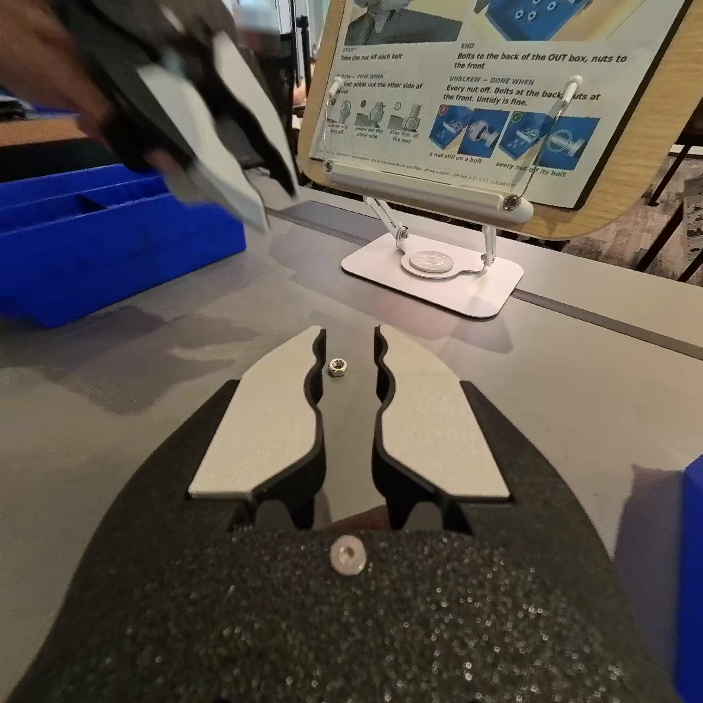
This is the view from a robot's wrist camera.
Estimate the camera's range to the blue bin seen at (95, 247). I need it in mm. 315 mm
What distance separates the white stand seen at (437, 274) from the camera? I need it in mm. 400 mm
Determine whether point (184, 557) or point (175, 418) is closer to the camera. point (184, 557)
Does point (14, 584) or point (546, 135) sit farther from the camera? point (546, 135)
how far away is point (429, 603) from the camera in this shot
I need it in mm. 44 mm
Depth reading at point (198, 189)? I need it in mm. 188 mm
